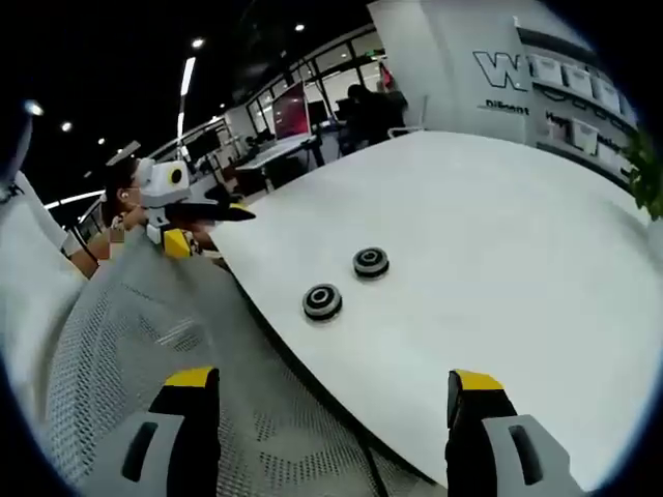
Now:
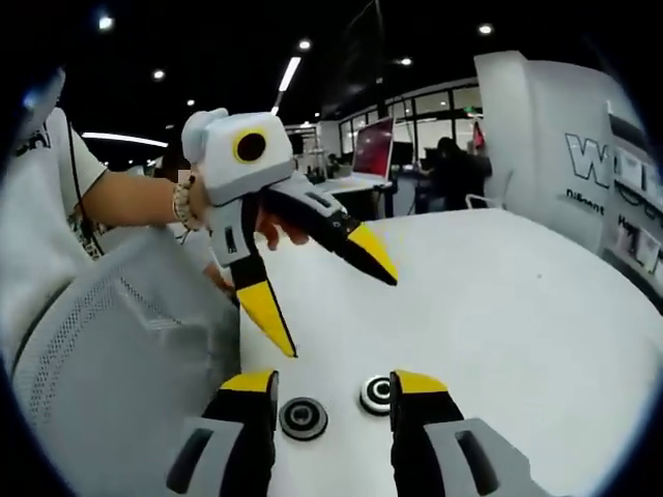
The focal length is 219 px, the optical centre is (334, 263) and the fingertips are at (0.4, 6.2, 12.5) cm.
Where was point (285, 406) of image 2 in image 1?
[304, 297]
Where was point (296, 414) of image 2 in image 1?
[315, 296]
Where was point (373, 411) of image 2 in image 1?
[368, 274]
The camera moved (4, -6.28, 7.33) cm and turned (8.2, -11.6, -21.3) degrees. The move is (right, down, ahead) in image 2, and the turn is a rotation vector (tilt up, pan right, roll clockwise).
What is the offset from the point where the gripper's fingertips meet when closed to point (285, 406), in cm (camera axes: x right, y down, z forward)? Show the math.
Match in image 1: (304, 297)
Lens distortion: too large to triangulate
Depth by eye: about 16.4 cm
Right of the camera: about -4.4 cm
Down from the camera: about 13.0 cm
Offset = (right, down, depth) - fingertips = (-4.4, 13.0, 16.4) - (0.4, 6.2, 12.5) = (-4.8, 6.8, 3.9) cm
Would the fingertips close on that exact spot? no
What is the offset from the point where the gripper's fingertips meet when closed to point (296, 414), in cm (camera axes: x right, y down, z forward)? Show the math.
Match in image 1: (315, 296)
Lens distortion: too large to triangulate
Depth by eye: about 15.5 cm
Right of the camera: about -3.2 cm
Down from the camera: about 13.1 cm
Offset = (right, down, depth) - fingertips = (-3.2, 13.1, 15.5) - (0.4, 6.2, 12.5) = (-3.6, 6.9, 3.0) cm
Would the fingertips close on that exact spot? no
